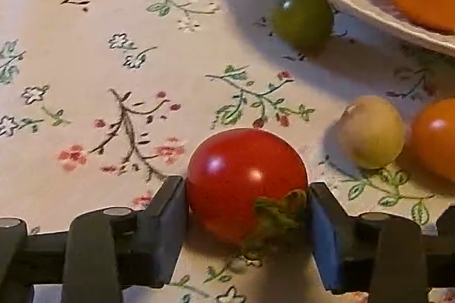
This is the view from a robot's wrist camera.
Would it be a mistake to describe the small yellow fruit located at 370,131 as being to the right of the dark green tomato located at 301,17 in this photo?
[a] no
[b] yes
Answer:
[a] no
Leave the rightmost of the two items and take the other. Which one gets taken, the small yellow fruit located at 370,131 or the dark green tomato located at 301,17?
[a] the small yellow fruit
[b] the dark green tomato
Answer:
[b] the dark green tomato
Suppose you tipped the photo onto its side so its top edge faced right. Which of the dark green tomato located at 301,17 or the small yellow fruit located at 370,131 would sit nearer the left edge?
[a] the dark green tomato
[b] the small yellow fruit
Answer:
[b] the small yellow fruit
Which statement about distance from the camera is true: the red tomato located at 246,183 is nearer or the dark green tomato located at 301,17 is nearer?
[a] the dark green tomato is nearer
[b] the red tomato is nearer
Answer:
[b] the red tomato is nearer
If someone wrongly assumed the red tomato located at 246,183 and the dark green tomato located at 301,17 were equally far from the camera, would they underestimate or overestimate how big the red tomato located at 246,183 is compared with the dark green tomato located at 301,17?
[a] overestimate
[b] underestimate
Answer:
[a] overestimate
